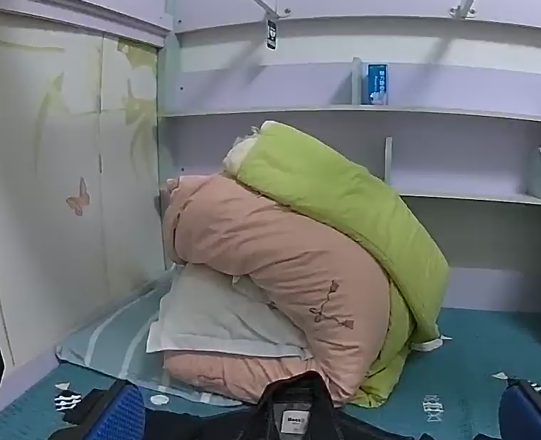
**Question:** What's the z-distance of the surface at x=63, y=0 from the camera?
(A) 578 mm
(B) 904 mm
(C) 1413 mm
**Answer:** (B) 904 mm

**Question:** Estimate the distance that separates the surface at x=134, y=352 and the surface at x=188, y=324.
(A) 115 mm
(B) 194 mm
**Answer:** (B) 194 mm

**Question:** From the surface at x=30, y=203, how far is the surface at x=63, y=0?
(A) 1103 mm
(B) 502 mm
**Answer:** (B) 502 mm

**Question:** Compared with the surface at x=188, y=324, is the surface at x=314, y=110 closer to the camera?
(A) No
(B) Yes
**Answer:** (A) No

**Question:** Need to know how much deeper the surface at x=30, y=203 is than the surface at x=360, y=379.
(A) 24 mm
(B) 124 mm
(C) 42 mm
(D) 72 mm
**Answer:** (B) 124 mm

